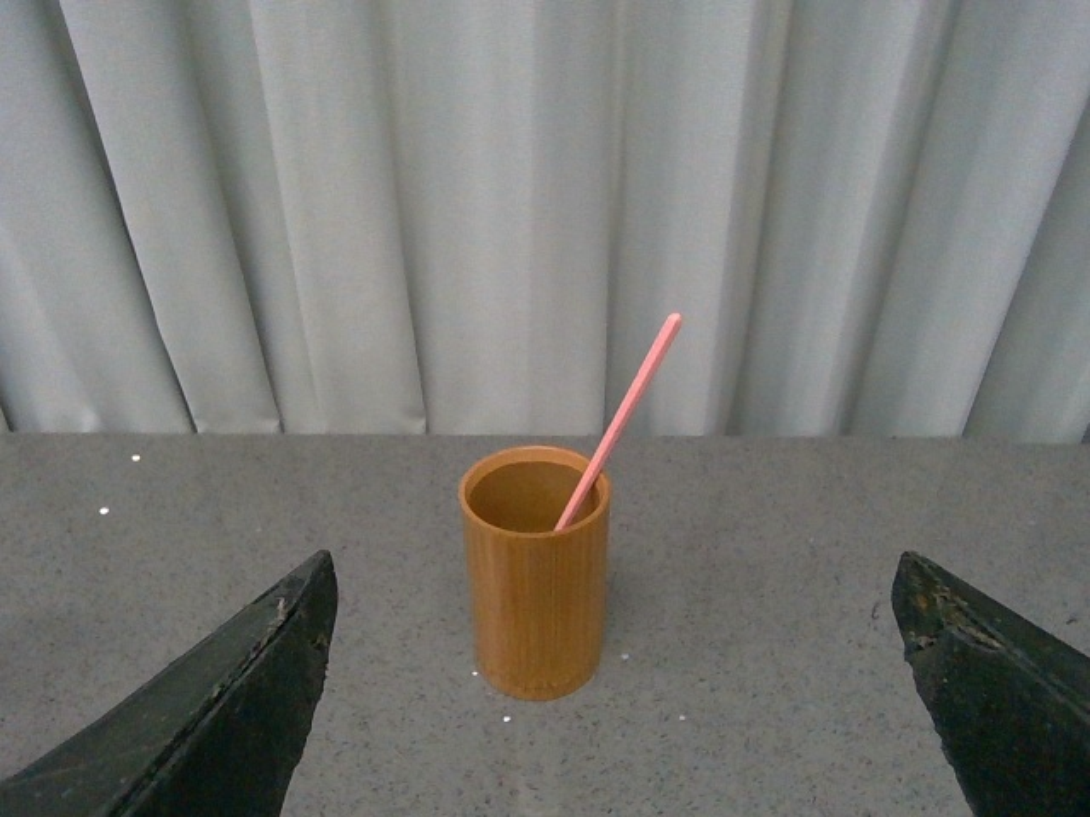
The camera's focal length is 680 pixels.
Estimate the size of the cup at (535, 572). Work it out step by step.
True span ≈ 14.9 cm
Opposite edges: (535, 446), (535, 698)
Span in pixels = 698 - 446 = 252 px
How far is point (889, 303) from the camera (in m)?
0.652
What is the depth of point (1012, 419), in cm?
68.7
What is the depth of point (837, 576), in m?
0.490
